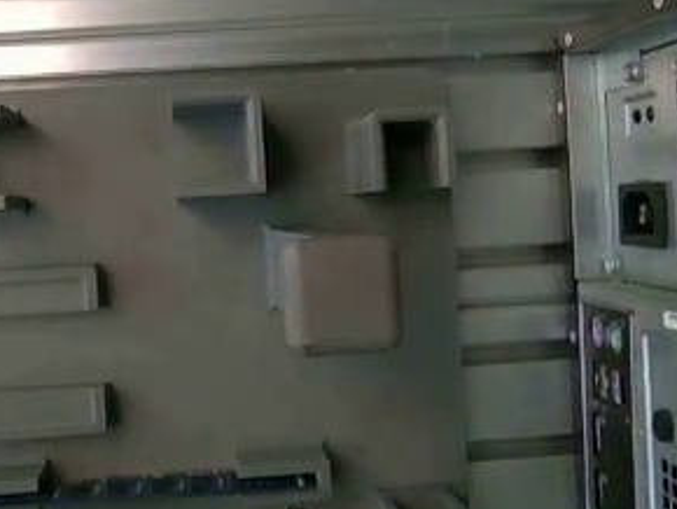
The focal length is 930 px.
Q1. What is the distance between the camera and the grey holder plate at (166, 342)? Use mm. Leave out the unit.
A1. 367

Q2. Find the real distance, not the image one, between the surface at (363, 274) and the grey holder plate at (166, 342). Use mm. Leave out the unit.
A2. 152

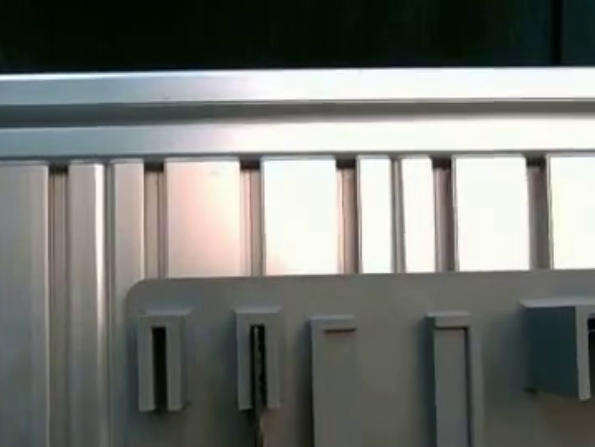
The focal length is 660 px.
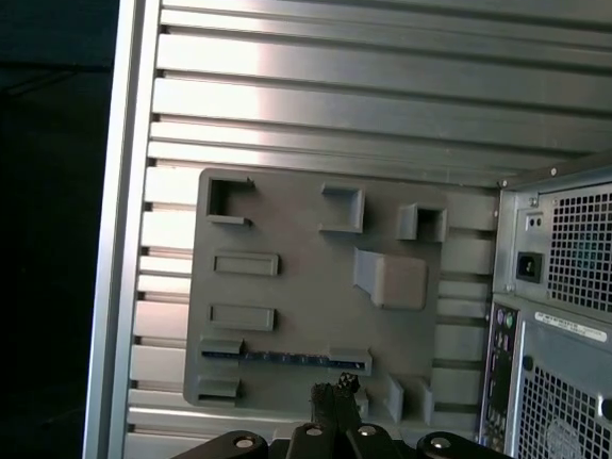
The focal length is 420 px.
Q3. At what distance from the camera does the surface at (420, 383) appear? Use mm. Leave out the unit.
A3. 357

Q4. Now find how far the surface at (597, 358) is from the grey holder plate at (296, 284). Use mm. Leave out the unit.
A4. 221

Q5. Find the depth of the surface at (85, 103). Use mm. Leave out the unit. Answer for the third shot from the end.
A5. 358

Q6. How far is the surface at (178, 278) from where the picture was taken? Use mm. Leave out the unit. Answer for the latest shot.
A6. 374

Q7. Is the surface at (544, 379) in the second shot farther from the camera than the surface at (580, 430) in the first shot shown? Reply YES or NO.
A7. NO

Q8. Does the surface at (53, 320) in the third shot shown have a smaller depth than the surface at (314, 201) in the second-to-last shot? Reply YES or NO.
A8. NO

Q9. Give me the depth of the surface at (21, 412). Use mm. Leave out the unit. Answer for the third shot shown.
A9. 1155

